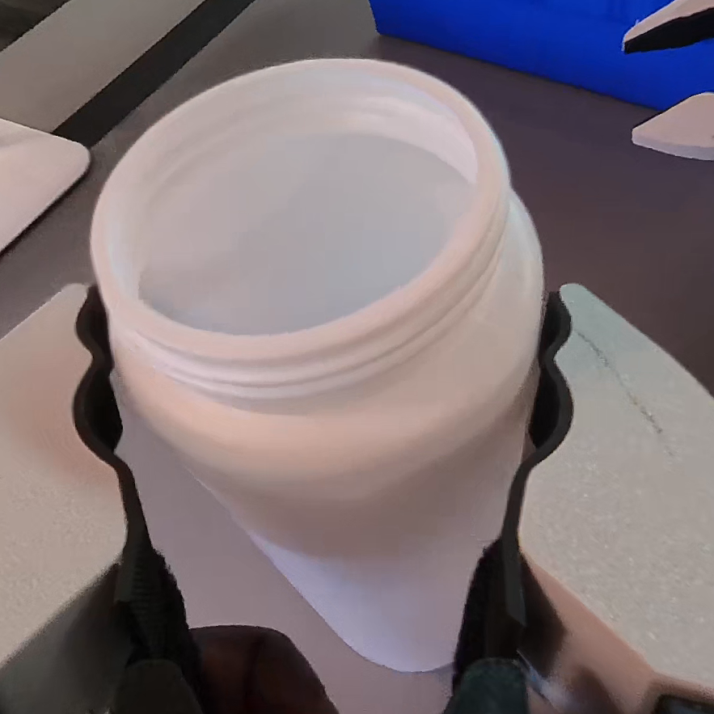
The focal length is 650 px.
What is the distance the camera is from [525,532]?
7.5cm

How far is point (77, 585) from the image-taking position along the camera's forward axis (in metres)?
0.067

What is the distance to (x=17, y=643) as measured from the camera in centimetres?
6.2

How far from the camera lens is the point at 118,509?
0.249ft

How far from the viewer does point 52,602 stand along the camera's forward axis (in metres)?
0.066

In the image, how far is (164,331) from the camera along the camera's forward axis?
0.087 metres

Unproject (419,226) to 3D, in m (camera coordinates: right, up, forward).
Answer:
(0.009, 0.021, 0.101)

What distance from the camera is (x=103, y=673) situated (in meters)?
0.070

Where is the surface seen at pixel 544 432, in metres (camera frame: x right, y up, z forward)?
(0.028, -0.011, 0.103)

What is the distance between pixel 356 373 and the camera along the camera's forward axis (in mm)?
85

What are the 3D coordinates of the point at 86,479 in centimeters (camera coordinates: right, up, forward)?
(-3.4, -1.5, 7.9)

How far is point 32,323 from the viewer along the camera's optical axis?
0.107m

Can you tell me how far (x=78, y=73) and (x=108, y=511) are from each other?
54.0 cm
